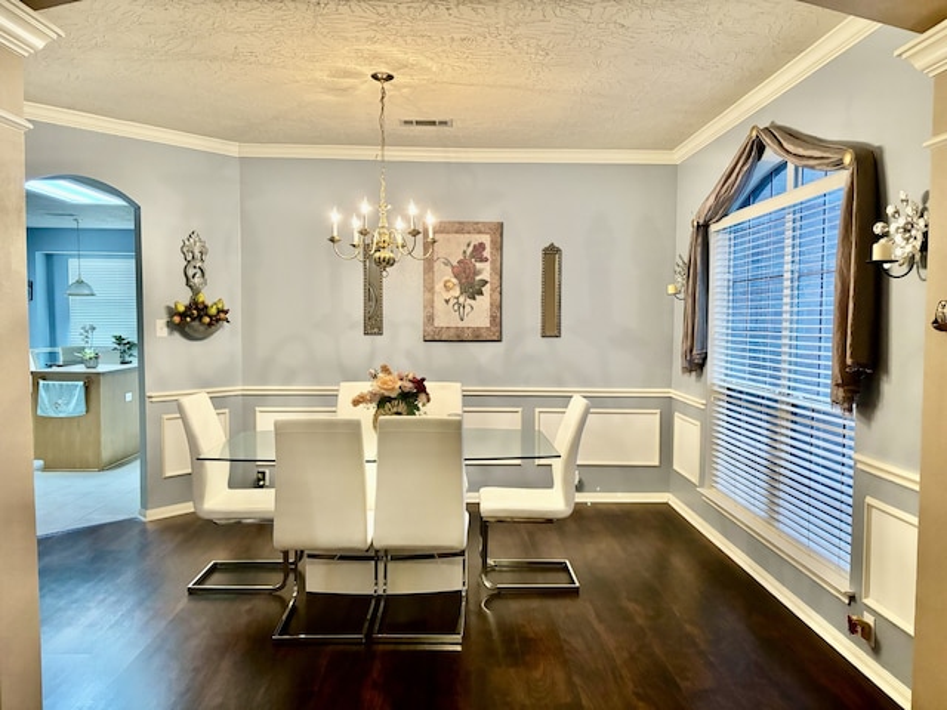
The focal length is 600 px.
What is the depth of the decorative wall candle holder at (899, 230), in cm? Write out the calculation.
Edge pixels: (902, 192), (897, 279)
True size ≈ 31.2 cm
Size in the image = √((902 - 897)² + (279 - 192)²) = 87 px
Distance = focal length × true size / size in the image = 600 × 31.2 / 87 = 215.2 cm
